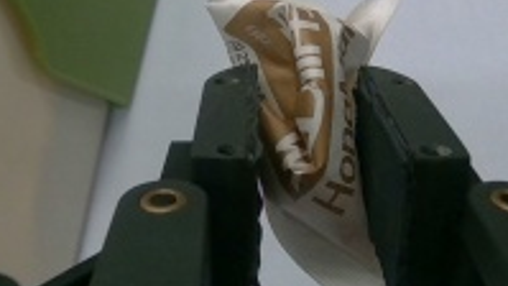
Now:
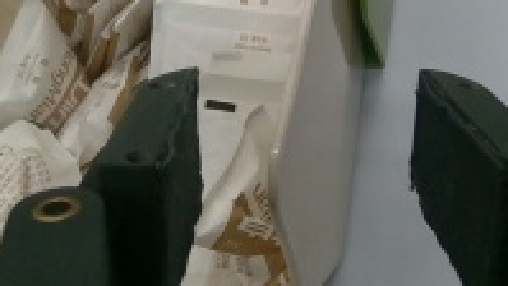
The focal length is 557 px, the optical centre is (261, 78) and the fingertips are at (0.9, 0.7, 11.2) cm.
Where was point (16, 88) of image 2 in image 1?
out of view
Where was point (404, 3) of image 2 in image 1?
[160, 34]
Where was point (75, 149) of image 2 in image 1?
out of view
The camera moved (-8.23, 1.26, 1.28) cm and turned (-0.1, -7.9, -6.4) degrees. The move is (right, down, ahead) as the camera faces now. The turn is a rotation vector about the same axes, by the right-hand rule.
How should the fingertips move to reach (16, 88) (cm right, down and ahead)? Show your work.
Same point in image 1: out of view, so can't triangulate
Estimated depth ≈ 19.8 cm
Right of the camera = (x - centre x) · depth / focal length = (16 - 261) · 19.8 / 557 = -8.7 cm
Down from the camera = (y - centre y) · depth / focal length = (88 - 78) · 19.8 / 557 = 0.4 cm
Offset = (right, down, depth) - fingertips = (-8.7, 0.4, 19.8) - (0.9, 0.7, 11.2) = (-9.6, -0.3, 8.6) cm
If I closed now, would that point be between the fingertips? no
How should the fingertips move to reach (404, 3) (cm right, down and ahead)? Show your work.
Same point in image 1: (160, 34)
Lens distortion: small
With the camera's turn undone = (160, 34) rotated by (0.1, 7.9, 6.4) degrees = (243, 27)
Parallax in x = 243 - 404 = -161 px
Pixels from centre = 243 - 261 = -18 px
Depth = (focal length · move right - pixels from centre · move ahead) / parallax = (557 · (-8.23) - (-18) · 1.28) / (-161) = (-4584.11 - (-23.04)) / (-161) = -4561.07 / (-161) = 28.3 cm
Right of the camera = (x - centre x) · depth / focal length = (404 - 261) · 28.3 / 557 = 7.3 cm
Down from the camera = (y - centre y) · depth / focal length = (3 - 78) · 28.3 / 557 = -3.8 cm
Offset = (right, down, depth) - fingertips = (7.3, -3.8, 28.3) - (0.9, 0.7, 11.2) = (6.4, -4.5, 17.1) cm
If I closed now, would that point be between the fingertips? no
